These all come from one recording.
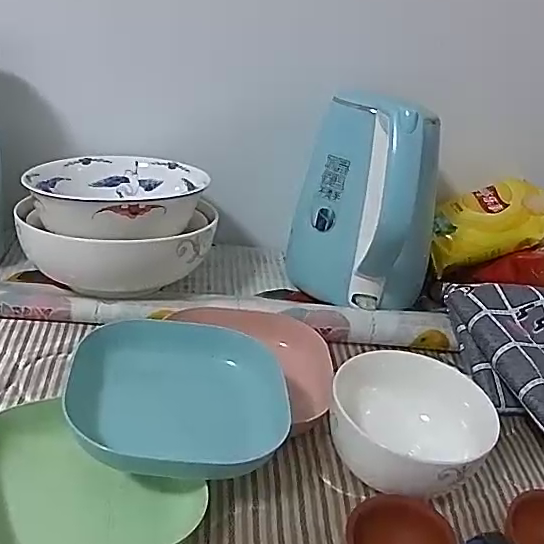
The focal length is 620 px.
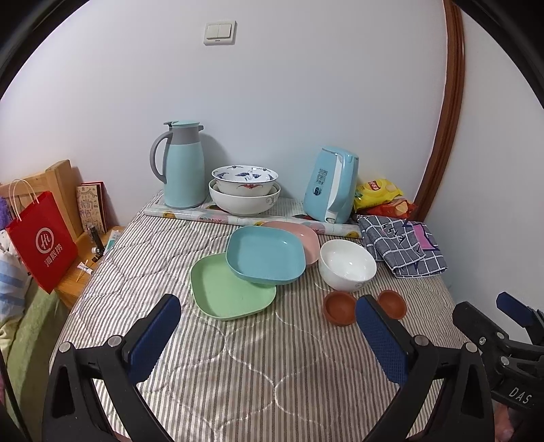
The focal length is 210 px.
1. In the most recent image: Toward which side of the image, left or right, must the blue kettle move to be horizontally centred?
Right.
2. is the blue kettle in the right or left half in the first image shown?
Right.
